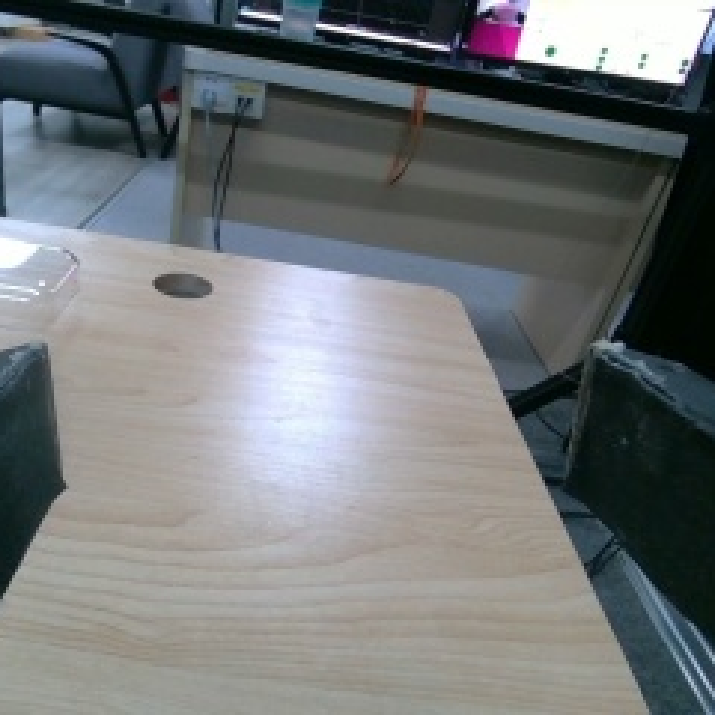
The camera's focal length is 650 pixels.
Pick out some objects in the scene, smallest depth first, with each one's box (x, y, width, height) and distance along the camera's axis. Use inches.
1. orange cable: [387, 86, 39, 99], 55.5 in
2. white power socket: [191, 74, 74, 45], 56.3 in
3. pink object: [468, 21, 53, 39], 64.5 in

